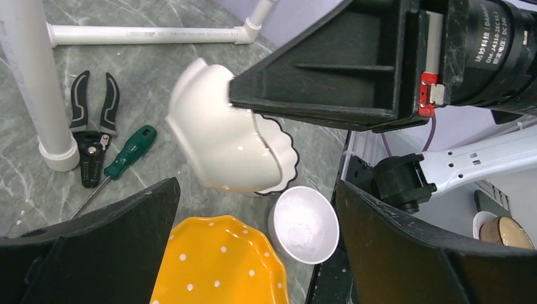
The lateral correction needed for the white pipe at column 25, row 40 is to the left.
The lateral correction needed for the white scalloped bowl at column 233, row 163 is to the left.
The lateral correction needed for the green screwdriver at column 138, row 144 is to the left.
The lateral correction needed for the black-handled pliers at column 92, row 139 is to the left.
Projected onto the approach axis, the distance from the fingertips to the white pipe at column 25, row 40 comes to 7.3 centimeters.
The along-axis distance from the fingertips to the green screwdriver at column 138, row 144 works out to 15.4 centimeters.
